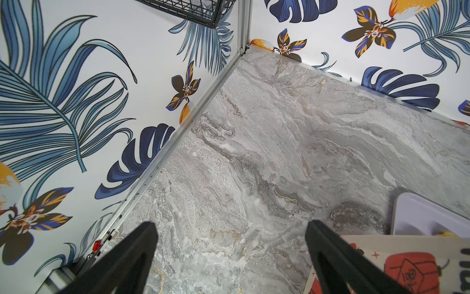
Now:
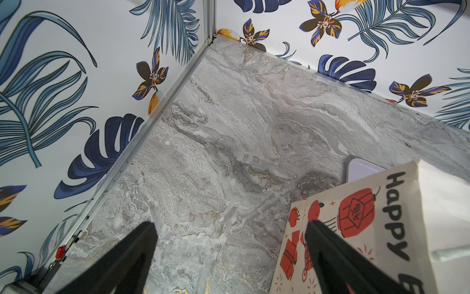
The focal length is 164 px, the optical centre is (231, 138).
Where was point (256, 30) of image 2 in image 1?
[292, 40]
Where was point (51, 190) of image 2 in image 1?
[93, 191]
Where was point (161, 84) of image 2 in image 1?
[193, 95]
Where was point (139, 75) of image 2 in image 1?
[173, 88]
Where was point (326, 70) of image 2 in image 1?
[372, 83]
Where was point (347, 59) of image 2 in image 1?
[401, 73]
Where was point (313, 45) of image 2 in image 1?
[358, 56]
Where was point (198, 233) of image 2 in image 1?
[217, 252]
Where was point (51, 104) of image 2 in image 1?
[97, 118]
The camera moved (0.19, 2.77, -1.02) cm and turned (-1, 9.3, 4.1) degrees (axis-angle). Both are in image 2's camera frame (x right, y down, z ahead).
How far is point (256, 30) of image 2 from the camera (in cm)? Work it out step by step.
Match in image 1: (292, 40)
Lens distortion: small, but non-square pixels can throw off triangulation
Depth ≈ 54.1 cm
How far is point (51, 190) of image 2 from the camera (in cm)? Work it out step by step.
Match in image 1: (93, 191)
Lens distortion: small
Without the rotation = (93, 191) rotated by (1, -9.3, -4.1) degrees = (46, 209)
Shift in y = 209 - 190 = 19 px
Pixels from centre = 209 - 138 = 71 px
Depth = (focal length * move down - pixels from centre * move ahead) / shift = (164 * 2.77 - 71 * (-1.02)) / 19 = (454.28 - (-72.42)) / 19 = 526.7 / 19 = 27.7 cm
